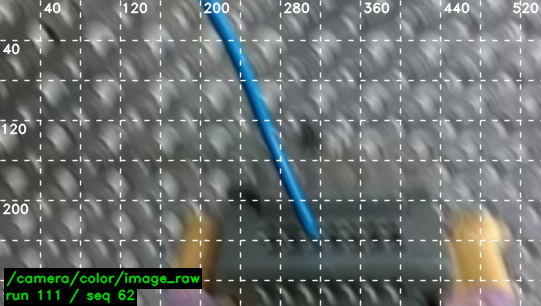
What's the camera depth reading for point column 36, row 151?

271 millimeters

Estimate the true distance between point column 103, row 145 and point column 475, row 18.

149 millimeters

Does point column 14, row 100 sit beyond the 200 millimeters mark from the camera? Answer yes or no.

yes

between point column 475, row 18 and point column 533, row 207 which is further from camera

point column 533, row 207

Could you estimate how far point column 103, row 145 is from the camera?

267 millimeters

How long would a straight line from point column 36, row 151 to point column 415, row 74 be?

150 millimeters

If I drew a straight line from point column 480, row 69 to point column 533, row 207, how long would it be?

70 millimeters

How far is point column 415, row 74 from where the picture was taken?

245 millimeters

